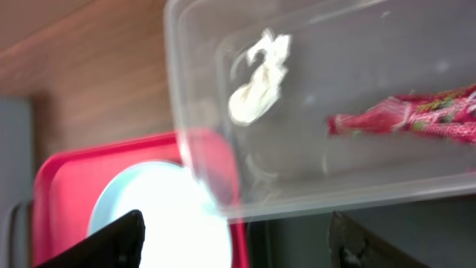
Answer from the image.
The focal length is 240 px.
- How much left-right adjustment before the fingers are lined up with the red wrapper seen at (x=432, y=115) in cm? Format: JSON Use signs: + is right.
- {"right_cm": 17.2}
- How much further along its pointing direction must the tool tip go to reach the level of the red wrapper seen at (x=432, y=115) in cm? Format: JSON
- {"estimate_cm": 12.7}
